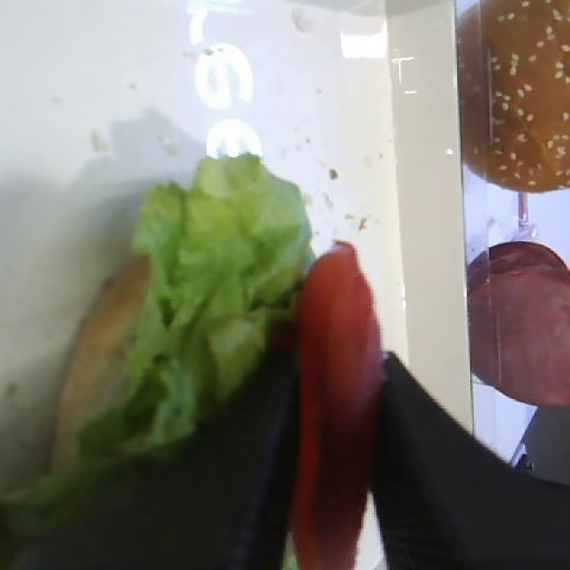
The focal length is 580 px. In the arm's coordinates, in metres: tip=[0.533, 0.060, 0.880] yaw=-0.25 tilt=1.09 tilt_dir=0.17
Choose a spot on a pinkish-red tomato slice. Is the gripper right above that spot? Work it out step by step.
Pinkish-red tomato slice: at (335, 393)
Where the gripper would land: (194, 374)
Offset right in the image ≈ -0.021 m (as if seen from straight overhead; perspective puts the point's pixel right of the landing spot)
Offset up in the image ≈ 0.005 m (as if seen from straight overhead; perspective puts the point's pixel below the landing spot)
Image right, in the arm's axes = (cos(yaw), sin(yaw)) = (cos(-0.25), sin(-0.25)) = (0.969, -0.247)
Image up, in the arm's axes = (-sin(yaw), cos(yaw)) = (0.247, 0.969)
Move = offset right * image right + offset up * image up = -0.021 * (0.969, -0.247) + 0.005 * (0.247, 0.969) = (-0.019, 0.010) m
New position = tip + move = (0.533, 0.060) + (-0.019, 0.010) = (0.514, 0.070) m
Distance to move = sqrt((-0.019)^2 + 0.010^2) = 0.021 m
Lined up (within 0.02 m)? 0.021 >= 0.02, so no
